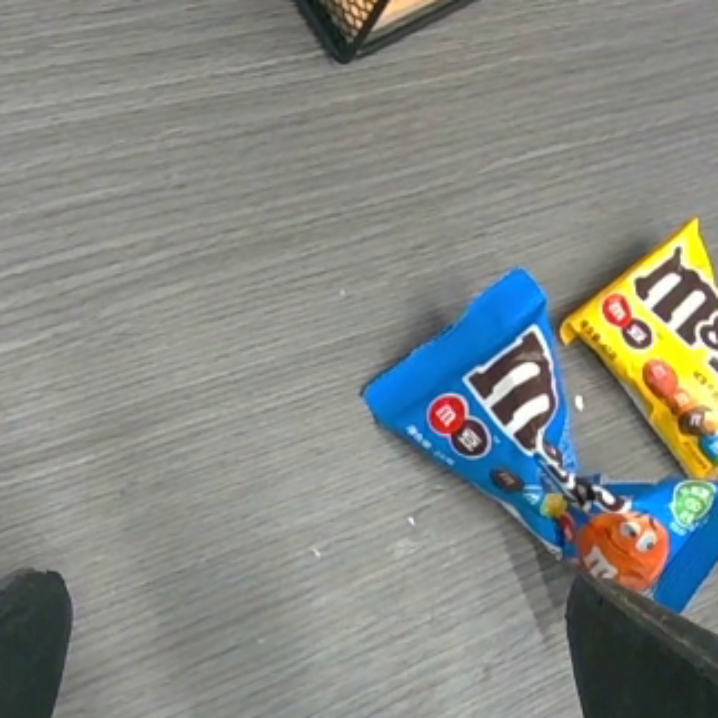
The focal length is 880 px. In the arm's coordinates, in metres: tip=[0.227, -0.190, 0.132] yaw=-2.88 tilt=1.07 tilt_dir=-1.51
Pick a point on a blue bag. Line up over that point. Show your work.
Blue bag: pixel (545, 452)
Going straight down, the gripper lands at: (185, 608)
Error right in the picture ~ 0.100 m
Error up in the picture ~ 0.046 m
Picture right, in the arm's axes = (cos(yaw), sin(yaw)) = (cos(-2.88), sin(-2.88)) = (-0.966, -0.259)
Picture up, in the arm's axes = (-sin(yaw), cos(yaw)) = (0.259, -0.966)
Move = error right * picture right + error up * picture up = 0.100 * (-0.966, -0.259) + 0.046 * (0.259, -0.966) = (-0.085, -0.070) m
New position = tip + move = (0.227, -0.190) + (-0.085, -0.070) = (0.142, -0.260) m
Distance to move = sqrt((-0.085)**2 + (-0.070)**2) = 0.110 m
Lined up already (within 0.02 m)? 0.110 >= 0.02, so no
